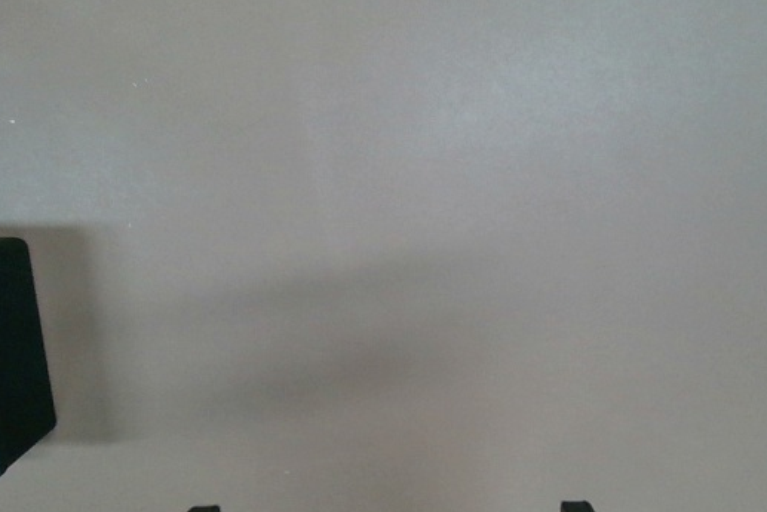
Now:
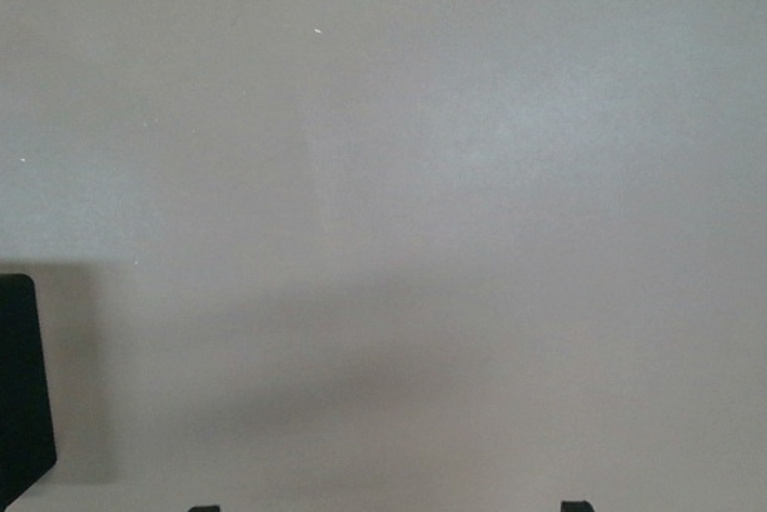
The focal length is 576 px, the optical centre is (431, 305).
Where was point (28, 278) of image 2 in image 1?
[22, 241]
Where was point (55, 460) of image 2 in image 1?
[55, 423]
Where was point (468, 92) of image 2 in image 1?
[461, 50]
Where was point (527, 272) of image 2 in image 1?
[521, 233]
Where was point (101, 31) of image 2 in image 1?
out of view
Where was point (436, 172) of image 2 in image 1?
[430, 133]
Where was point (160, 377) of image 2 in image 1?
[157, 340]
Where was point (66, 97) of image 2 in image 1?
[53, 56]
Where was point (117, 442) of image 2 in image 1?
[116, 405]
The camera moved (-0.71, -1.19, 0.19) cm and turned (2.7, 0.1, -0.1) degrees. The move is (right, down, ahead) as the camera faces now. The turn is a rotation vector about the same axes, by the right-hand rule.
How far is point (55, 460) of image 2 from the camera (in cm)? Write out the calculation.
Match in image 1: (55, 423)
Lens distortion: small
Corrected for the turn = (55, 423) rotated by (-2.7, -0.1, 0.1) degrees = (49, 451)
Parallax in y = 451 − 460 = -9 px, too small to triangulate
Depth ≈ 64.6 cm
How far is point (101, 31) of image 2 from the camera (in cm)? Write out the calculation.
Match in image 1: out of view, so can't triangulate
Depth ≈ 56.4 cm
